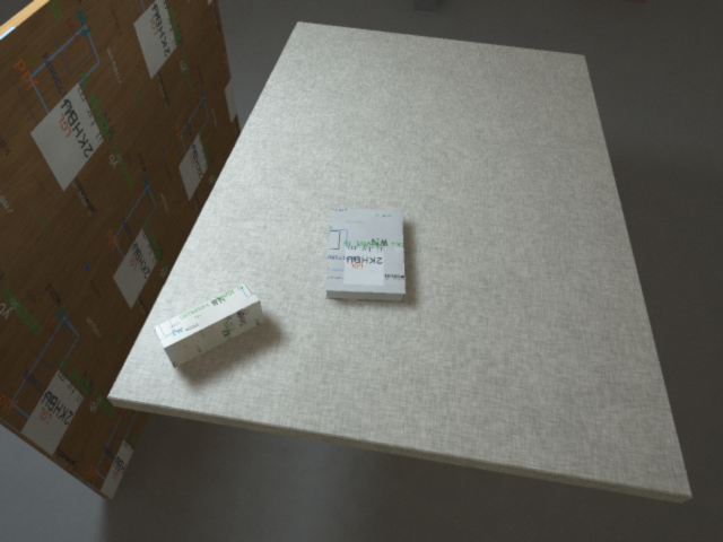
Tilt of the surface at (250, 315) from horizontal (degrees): 90
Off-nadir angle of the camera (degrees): 38
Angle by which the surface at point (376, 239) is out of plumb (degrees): 90
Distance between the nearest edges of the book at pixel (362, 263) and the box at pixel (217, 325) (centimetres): 10
